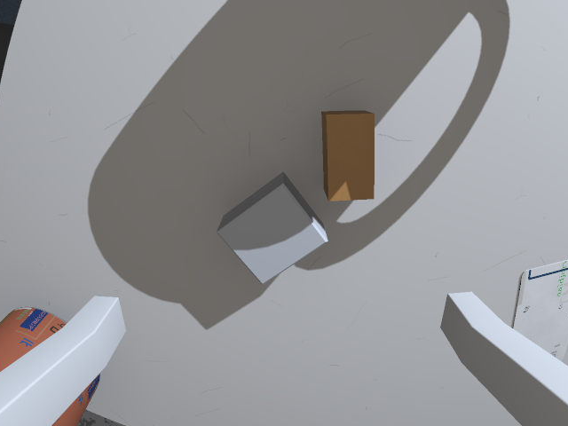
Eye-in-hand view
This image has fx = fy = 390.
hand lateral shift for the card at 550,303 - 0.166 m to the right.
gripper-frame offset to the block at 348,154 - 0.026 m to the right, 0.039 m up, 0.053 m forward.
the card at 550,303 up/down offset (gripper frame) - 0.050 m down.
